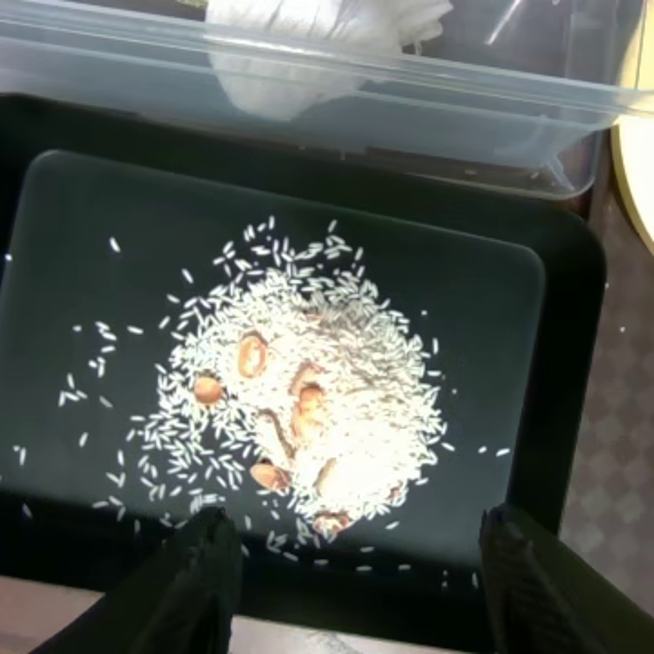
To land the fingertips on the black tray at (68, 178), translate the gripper 13 centimetres left, 2 centimetres up and 20 centimetres forward.
